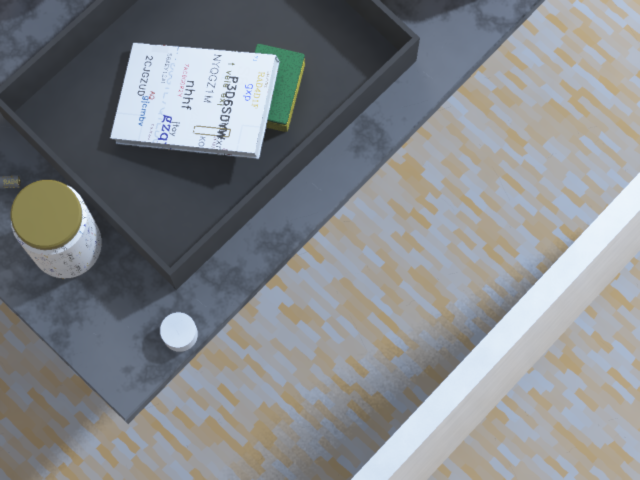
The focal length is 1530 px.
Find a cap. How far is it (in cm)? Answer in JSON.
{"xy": [179, 332], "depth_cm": 173.7}
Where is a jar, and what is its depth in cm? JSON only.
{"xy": [56, 228], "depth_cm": 165.0}
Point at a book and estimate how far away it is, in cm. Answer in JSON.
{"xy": [195, 100], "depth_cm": 178.8}
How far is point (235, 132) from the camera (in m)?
1.763
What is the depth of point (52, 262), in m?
1.699
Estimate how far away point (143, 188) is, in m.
1.805
